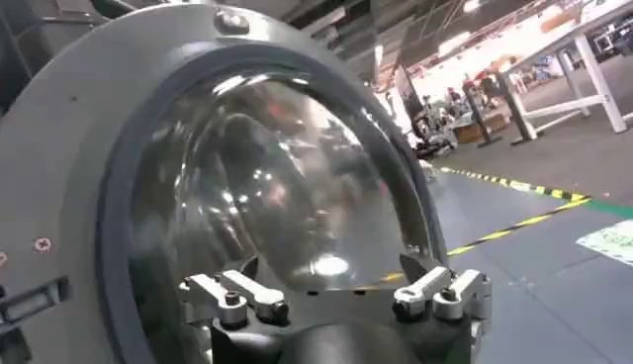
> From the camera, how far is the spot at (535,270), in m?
1.14 metres.
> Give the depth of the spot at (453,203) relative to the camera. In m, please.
2.65 metres.
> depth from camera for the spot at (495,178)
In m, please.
2.75 metres.
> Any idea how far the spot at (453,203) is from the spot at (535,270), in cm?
155 centimetres.
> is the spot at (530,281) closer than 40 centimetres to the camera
No.
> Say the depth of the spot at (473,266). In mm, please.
1413 millimetres.
